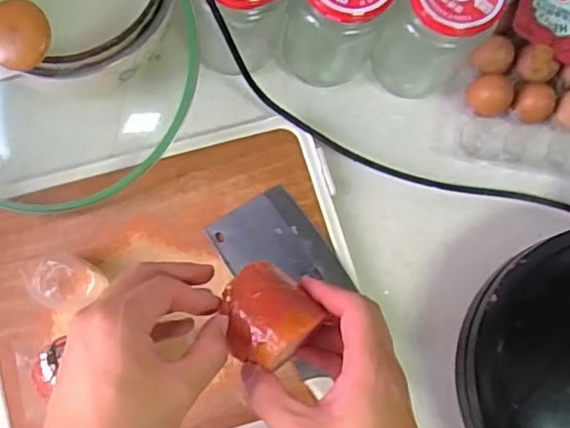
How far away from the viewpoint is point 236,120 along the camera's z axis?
662 mm

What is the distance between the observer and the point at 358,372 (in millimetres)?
350

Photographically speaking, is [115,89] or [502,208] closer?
[115,89]

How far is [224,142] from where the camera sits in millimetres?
637

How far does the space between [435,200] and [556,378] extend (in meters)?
0.214

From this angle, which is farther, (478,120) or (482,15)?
(478,120)

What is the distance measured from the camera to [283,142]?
2.126 ft

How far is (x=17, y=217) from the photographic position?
1.881 feet

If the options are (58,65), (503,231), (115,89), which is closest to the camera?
(58,65)

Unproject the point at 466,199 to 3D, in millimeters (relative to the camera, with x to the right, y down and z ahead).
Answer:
(188, -14, 674)

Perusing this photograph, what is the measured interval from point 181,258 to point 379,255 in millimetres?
208

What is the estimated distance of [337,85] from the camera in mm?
692

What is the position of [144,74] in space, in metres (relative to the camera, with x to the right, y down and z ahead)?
(-0.159, -0.156, 0.673)

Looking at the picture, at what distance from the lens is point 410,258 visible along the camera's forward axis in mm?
653

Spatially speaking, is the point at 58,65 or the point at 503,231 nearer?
the point at 58,65

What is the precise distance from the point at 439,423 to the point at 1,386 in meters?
0.432

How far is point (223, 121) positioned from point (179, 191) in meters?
0.095

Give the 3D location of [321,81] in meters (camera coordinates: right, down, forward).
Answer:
(0.038, -0.145, 0.693)

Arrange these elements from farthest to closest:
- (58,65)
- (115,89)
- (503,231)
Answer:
(503,231)
(115,89)
(58,65)

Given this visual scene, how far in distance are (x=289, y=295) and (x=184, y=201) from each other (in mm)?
260

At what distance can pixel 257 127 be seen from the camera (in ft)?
2.128

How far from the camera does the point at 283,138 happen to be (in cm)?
64.9
